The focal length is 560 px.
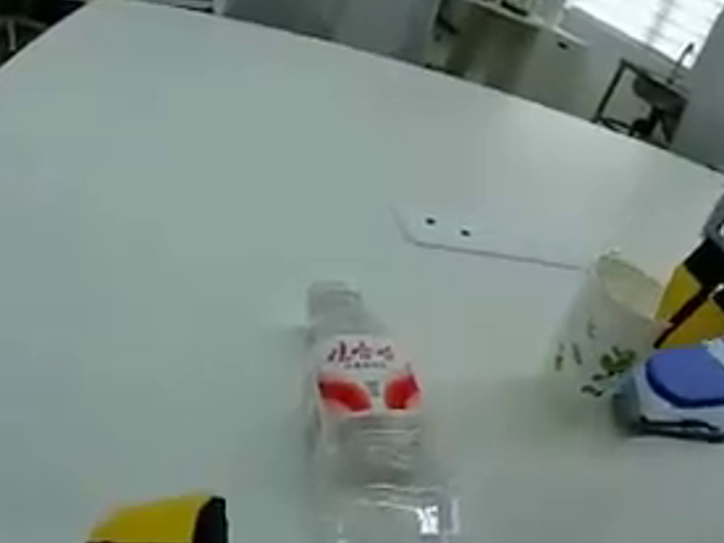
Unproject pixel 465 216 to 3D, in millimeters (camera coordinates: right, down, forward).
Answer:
(101, -54, 536)

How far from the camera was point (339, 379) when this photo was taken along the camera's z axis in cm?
24.4

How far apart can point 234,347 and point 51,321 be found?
113 mm

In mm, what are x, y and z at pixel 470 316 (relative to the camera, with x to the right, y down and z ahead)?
(80, 33, 402)

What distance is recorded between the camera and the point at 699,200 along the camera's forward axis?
0.906 metres

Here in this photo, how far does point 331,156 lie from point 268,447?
1.148 feet

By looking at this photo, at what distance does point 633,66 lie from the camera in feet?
9.171

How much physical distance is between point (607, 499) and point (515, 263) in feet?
0.822

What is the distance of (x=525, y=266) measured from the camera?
1.613ft

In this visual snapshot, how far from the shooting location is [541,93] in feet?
11.034

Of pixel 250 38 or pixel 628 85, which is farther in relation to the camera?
pixel 628 85

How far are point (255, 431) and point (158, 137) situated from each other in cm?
31.8

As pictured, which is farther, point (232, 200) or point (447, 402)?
point (232, 200)

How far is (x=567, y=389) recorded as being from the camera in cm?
35.3

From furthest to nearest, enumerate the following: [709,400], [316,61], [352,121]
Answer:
[316,61], [352,121], [709,400]

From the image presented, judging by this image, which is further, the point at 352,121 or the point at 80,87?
the point at 352,121

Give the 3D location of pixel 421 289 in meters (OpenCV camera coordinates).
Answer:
(0.044, 0.014, 0.412)

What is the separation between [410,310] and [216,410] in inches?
6.48

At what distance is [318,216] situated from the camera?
1.497 ft

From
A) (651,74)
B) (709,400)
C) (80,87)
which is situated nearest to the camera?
(709,400)

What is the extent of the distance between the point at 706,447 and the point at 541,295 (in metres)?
0.190

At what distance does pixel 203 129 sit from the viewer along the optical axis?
0.519 metres

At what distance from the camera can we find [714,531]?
0.273m
